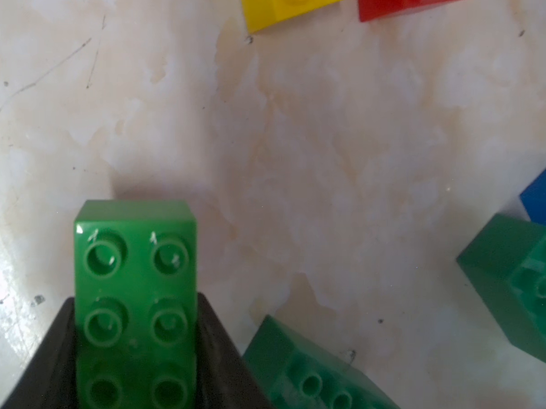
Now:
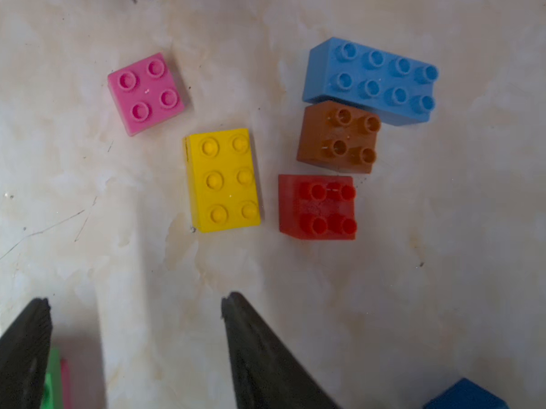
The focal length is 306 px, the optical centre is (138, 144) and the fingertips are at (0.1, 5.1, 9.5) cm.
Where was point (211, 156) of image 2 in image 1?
out of view
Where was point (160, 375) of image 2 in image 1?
[233, 235]
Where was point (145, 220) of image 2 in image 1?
[182, 38]
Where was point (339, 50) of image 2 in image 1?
out of view
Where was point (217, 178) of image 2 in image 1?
out of view
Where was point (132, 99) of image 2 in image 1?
out of view
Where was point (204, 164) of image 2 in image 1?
out of view
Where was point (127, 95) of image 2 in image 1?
out of view
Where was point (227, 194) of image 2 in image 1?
out of view
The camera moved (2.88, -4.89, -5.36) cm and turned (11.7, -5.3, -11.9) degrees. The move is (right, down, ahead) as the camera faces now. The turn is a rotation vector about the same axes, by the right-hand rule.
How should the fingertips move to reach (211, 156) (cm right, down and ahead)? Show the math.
Match in image 1: out of view, so can't triangulate
Depth by eye ≈ 15.8 cm
Right of the camera = (x − centre x) × depth / focal length = (211 − 138) × 15.8 / 306 = 3.8 cm
Down from the camera = (y − centre y) × depth / focal length = (156 − 144) × 15.8 / 306 = 0.6 cm
From the fingertips = (right, down, depth) − fingertips = (3.8, 0.6, 15.8) − (0.1, 5.1, 9.5) = (3.7, -4.5, 6.3) cm
Is that point where the fingertips would close? no
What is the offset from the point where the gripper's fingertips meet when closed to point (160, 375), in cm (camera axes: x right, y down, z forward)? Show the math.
Match in image 1: (233, 235)
Lens distortion: small
Without the rotation = (233, 235) rotated by (-11.7, 5.3, 11.9) degrees = (245, 337)
Disparity in x = 245 − 160 = 85 px
Pixels from centre = 245 − 138 = 107 px
Depth = (focal length × move right − pixels from centre × move ahead) / disparity = (306 × 2.88 − 107 × (-5.36)) / 85 = (881.28 − (-573.52)) / 85 = 1454.8 / 85 = 17.1 cm
Right of the camera ≈ 1.2 cm
Down from the camera ≈ 12.1 cm
From the fingertips = (right, down, depth) − fingertips = (1.2, 12.1, 17.1) − (0.1, 5.1, 9.5) = (1.1, 7.0, 7.6) cm
Is that point where the fingertips would close? no
